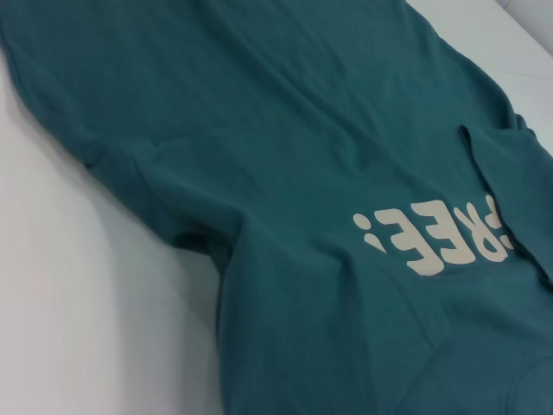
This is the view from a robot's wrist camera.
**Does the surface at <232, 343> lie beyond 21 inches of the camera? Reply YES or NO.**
NO

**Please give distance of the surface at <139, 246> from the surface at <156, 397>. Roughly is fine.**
Approximately 3 inches

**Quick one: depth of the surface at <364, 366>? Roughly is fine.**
Approximately 10 inches

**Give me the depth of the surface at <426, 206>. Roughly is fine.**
Approximately 15 inches

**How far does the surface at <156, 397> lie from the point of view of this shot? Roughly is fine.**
Approximately 8 inches

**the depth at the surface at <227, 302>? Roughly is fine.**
Approximately 9 inches

